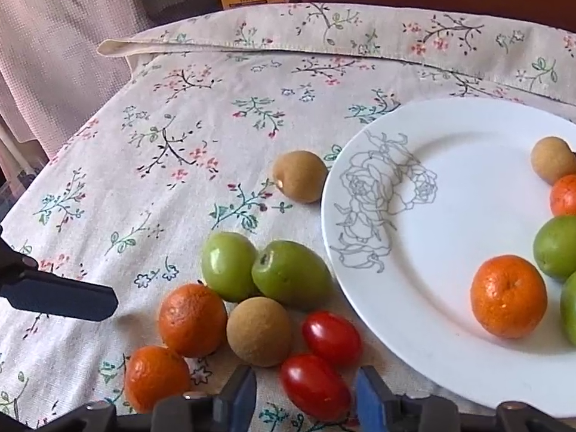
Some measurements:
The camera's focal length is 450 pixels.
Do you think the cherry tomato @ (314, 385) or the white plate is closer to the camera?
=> the cherry tomato
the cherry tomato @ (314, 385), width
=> 0.020 m
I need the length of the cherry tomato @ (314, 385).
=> 0.031 m
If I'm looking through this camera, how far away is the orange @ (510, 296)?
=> 0.160 m
